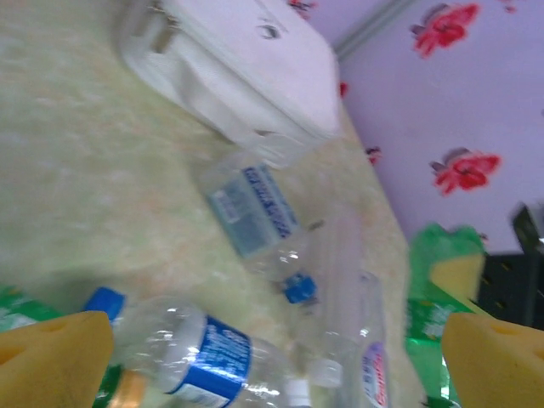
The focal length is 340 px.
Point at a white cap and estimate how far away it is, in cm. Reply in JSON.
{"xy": [325, 371], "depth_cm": 31.9}
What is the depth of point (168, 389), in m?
0.214
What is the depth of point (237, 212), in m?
0.320
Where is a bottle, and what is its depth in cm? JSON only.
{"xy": [202, 361], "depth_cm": 21.4}
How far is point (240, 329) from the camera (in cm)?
31.0
